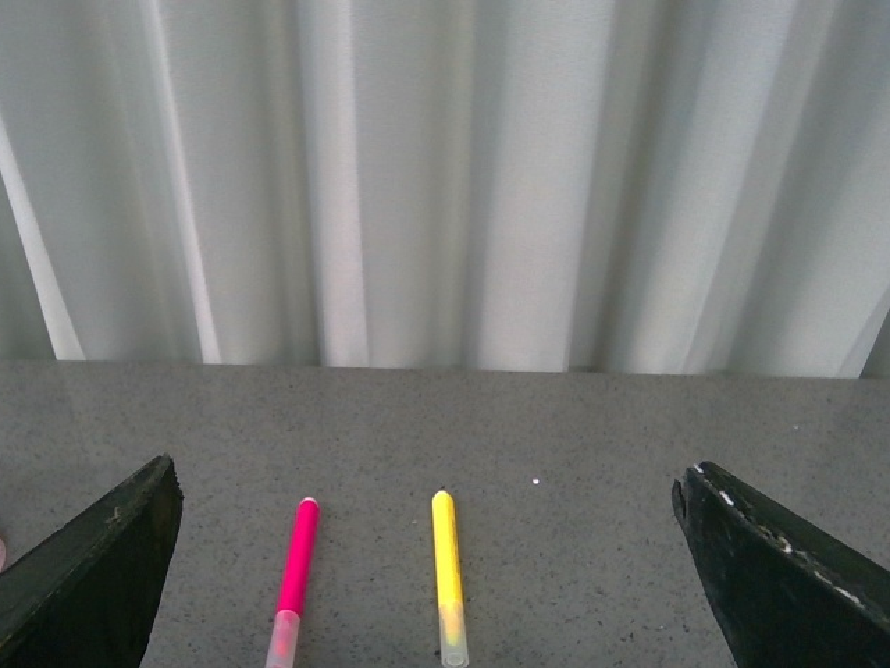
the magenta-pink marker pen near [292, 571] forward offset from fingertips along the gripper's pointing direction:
7.8 inches
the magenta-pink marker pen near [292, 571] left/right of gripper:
Left
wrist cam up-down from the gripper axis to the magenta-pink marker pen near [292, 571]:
10.2 inches down
